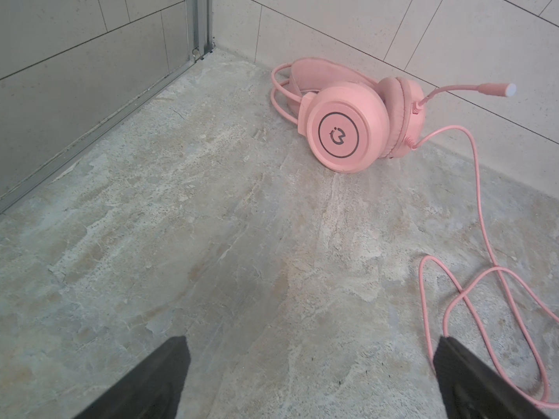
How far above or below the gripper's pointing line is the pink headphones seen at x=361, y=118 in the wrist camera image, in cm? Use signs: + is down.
-3.4
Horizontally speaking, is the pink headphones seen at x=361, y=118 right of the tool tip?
Yes.
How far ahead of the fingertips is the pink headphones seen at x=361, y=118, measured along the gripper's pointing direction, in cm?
22.7
